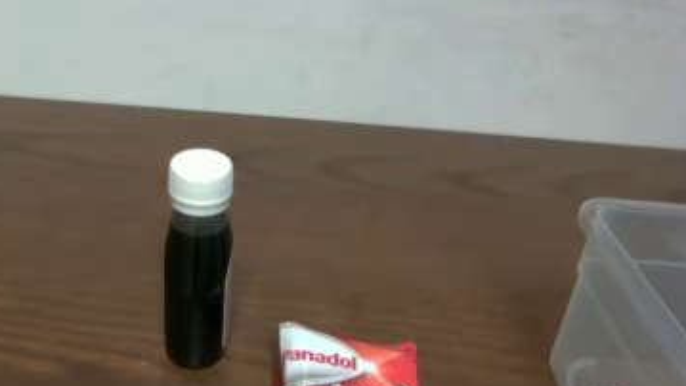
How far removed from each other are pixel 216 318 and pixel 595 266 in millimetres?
182

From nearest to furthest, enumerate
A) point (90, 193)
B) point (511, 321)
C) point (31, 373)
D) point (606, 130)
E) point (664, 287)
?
point (31, 373) → point (664, 287) → point (511, 321) → point (90, 193) → point (606, 130)

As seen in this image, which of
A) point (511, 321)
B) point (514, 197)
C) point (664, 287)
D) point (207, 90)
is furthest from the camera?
point (207, 90)

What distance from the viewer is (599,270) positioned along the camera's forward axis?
30.1 cm

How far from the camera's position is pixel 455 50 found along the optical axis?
1.908ft

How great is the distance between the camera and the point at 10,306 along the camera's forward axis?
334mm

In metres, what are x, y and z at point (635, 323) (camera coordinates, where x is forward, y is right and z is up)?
(0.268, 0.118, -0.054)

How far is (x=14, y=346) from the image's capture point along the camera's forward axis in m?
0.31

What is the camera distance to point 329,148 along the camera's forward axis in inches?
22.31

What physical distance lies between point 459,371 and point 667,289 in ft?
0.38

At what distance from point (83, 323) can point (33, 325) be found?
2.7 centimetres

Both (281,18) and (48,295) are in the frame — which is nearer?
(48,295)

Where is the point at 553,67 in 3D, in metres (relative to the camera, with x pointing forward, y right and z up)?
(0.599, 0.190, 0.115)

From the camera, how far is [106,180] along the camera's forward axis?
0.47 metres

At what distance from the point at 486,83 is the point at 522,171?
0.299 feet

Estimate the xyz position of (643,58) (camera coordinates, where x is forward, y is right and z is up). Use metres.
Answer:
(0.602, 0.270, 0.123)

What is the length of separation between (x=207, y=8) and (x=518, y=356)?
380 mm

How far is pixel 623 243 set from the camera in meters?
0.32

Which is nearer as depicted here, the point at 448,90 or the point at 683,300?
the point at 683,300

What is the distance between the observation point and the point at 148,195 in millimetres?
455

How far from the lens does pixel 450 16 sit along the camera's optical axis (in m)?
0.56

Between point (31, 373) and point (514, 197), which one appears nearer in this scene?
point (31, 373)

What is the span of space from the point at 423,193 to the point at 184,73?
0.25 metres
